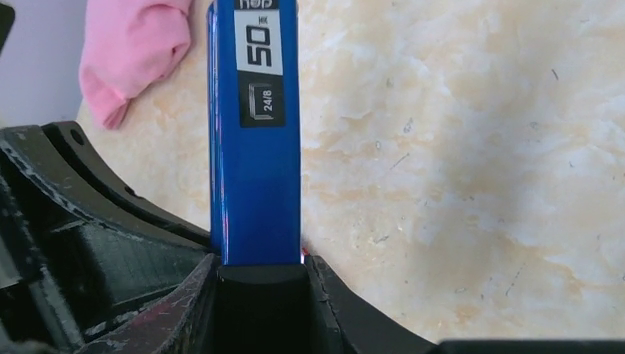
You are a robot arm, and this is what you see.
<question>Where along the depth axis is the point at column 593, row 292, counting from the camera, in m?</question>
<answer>Depth: 0.234 meters.</answer>
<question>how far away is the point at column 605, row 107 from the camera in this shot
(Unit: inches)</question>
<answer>About 9.8 inches from the camera.</answer>
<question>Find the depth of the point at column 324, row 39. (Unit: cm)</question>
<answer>Close to 37.1 centimeters.</answer>
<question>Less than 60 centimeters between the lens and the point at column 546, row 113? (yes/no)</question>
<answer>Yes.</answer>
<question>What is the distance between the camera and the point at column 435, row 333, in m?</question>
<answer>Its depth is about 0.274 meters.</answer>
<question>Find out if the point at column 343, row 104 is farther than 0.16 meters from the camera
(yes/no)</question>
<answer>Yes.</answer>
